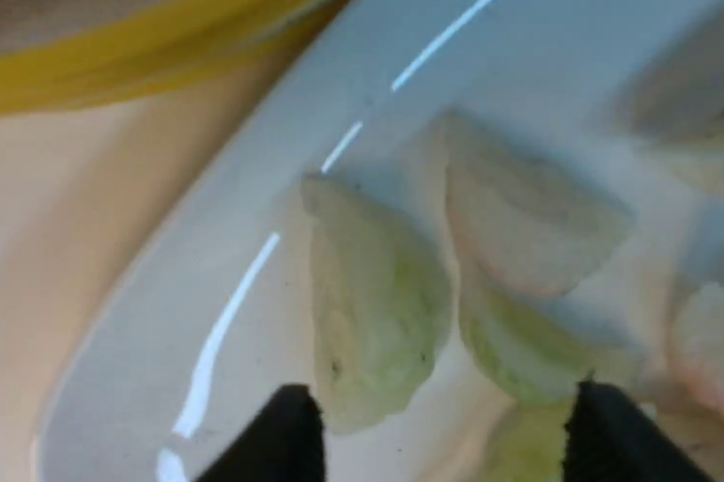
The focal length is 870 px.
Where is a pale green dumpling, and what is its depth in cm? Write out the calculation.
Location: (379, 274)
Edge pixels: (312, 306), (450, 295)
Apparent size = √((450 − 312)² + (306 − 295)²) = 138 px
Actual size ≈ 3.0 cm
Distance from the camera = focal length × actual size / apparent size = 870 × 3.0 / 138 = 18.9 cm
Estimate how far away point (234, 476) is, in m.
0.09
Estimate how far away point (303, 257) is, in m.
0.19
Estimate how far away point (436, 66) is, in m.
0.18
